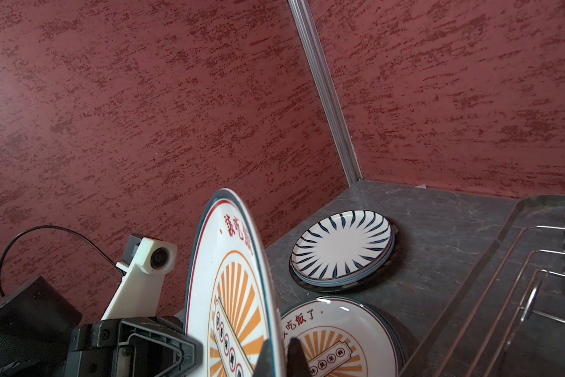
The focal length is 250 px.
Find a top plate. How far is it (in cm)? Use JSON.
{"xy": [345, 243], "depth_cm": 50.9}
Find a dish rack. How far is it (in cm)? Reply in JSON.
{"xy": [524, 364], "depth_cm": 25.6}
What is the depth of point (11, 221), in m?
0.500
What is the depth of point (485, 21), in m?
0.374
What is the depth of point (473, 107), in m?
0.446
